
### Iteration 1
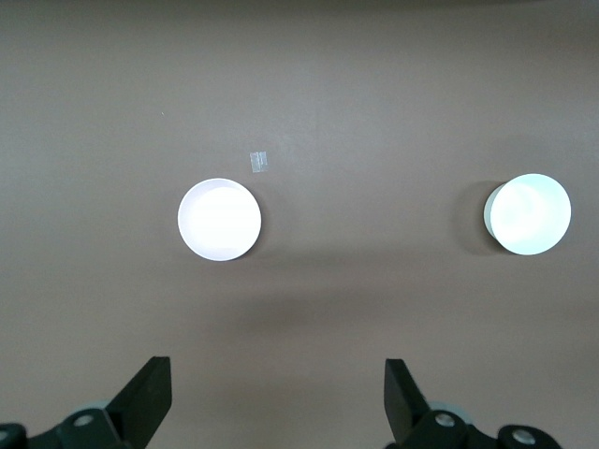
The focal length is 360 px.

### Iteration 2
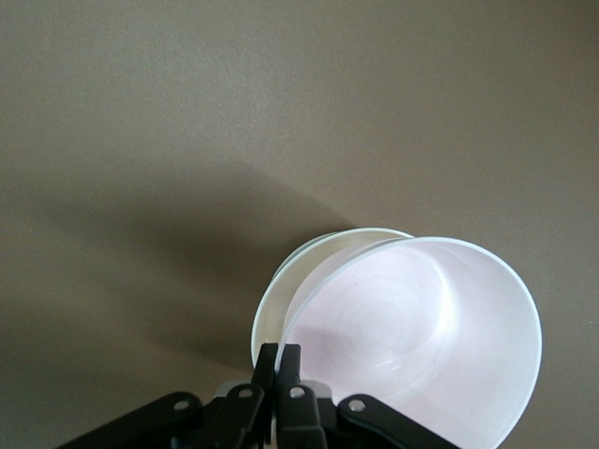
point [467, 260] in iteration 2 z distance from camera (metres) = 0.16
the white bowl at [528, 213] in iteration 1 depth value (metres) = 0.56

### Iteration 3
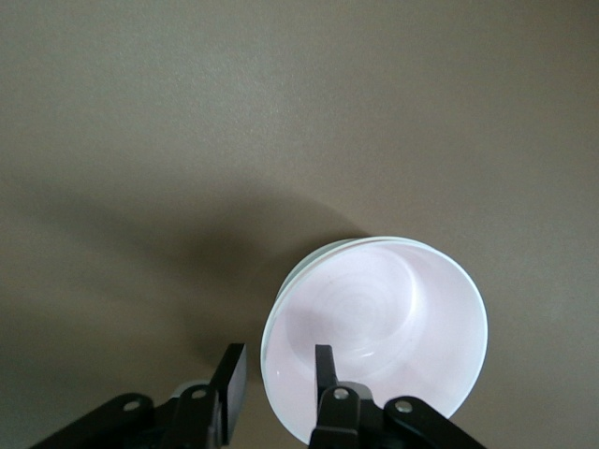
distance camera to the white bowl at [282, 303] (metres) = 0.18
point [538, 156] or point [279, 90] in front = point [279, 90]
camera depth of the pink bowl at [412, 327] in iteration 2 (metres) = 0.19

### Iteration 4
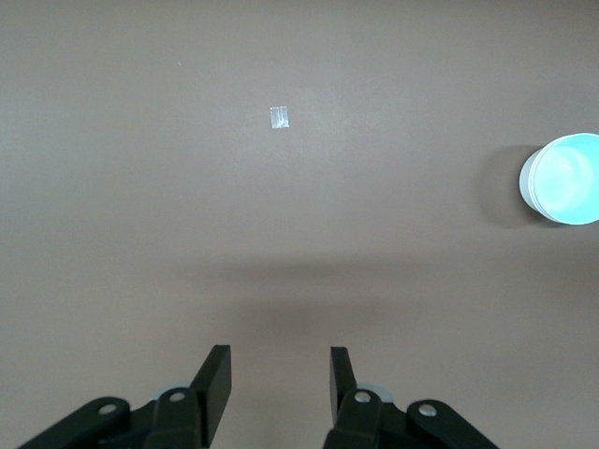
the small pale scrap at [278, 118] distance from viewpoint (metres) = 0.52
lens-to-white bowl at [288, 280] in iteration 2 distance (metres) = 0.21
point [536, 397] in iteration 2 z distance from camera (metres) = 0.29
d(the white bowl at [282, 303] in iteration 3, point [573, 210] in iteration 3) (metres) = 0.22
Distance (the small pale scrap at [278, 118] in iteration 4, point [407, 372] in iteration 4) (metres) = 0.44
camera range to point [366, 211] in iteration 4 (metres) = 0.54
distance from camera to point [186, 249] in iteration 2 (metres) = 0.21
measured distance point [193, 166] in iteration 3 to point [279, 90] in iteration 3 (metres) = 0.06
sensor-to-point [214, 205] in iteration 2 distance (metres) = 0.21
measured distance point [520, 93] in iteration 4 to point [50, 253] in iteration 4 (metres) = 0.74
